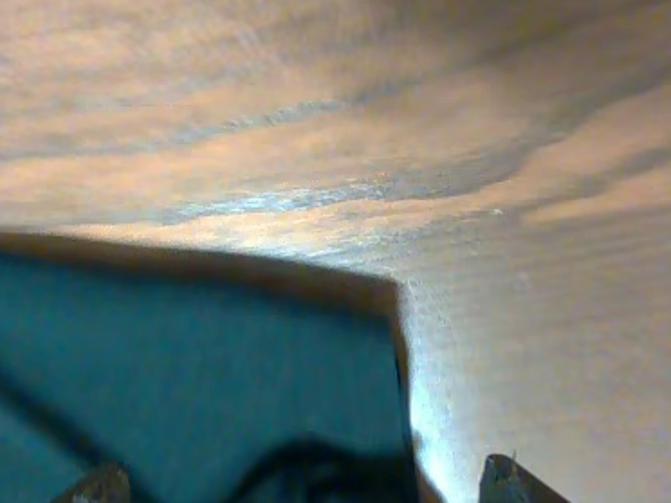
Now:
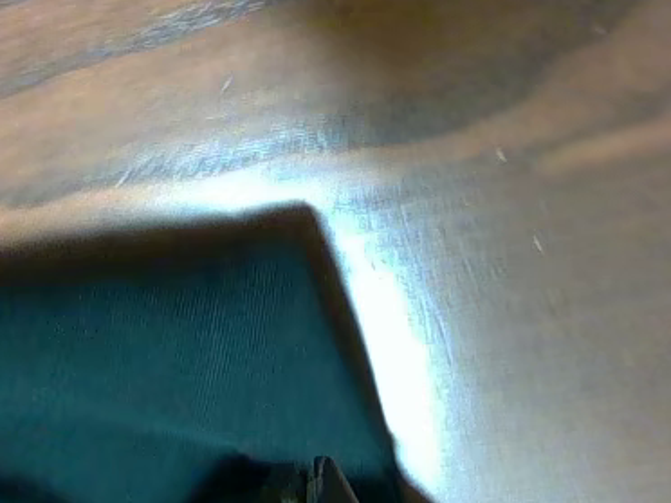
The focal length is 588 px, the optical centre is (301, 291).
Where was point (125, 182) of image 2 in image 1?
[240, 211]
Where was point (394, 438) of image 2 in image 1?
[414, 436]
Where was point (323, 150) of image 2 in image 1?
[379, 199]
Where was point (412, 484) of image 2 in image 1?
[425, 476]
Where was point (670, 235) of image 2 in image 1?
[616, 277]
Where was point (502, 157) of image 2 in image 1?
[499, 212]
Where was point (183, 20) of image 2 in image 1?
[299, 109]
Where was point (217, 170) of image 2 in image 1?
[305, 207]
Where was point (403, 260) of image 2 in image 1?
[427, 284]
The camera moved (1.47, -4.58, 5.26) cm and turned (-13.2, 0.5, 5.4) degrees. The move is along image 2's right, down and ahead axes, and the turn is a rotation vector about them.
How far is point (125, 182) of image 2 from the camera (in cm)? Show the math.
In image 1: (240, 211)
Lens distortion: small
With the camera's turn undone = (240, 211) rotated by (13.2, -0.5, -5.4) degrees = (217, 73)
Parallax in y = 73 - 182 = -109 px
Pixels from centre = 73 - 291 = -218 px
Depth = (focal length * move down - pixels from centre * move ahead) / parallax = (588 * (-4.58) - (-218) * 5.26) / (-109) = (-2693.04 - (-1146.68)) / (-109) = -1546.36 / (-109) = 14.2 cm
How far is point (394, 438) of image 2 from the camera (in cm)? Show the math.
In image 1: (414, 436)
Lens distortion: small
With the camera's turn undone = (414, 436) rotated by (13.2, -0.5, -5.4) degrees = (412, 287)
Parallax in y = 287 - 438 = -151 px
Pixels from centre = 287 - 291 = -4 px
Depth = (focal length * move down - pixels from centre * move ahead) / parallax = (588 * (-4.58) - (-4) * 5.26) / (-151) = (-2693.04 - (-21.04)) / (-151) = -2672 / (-151) = 17.7 cm
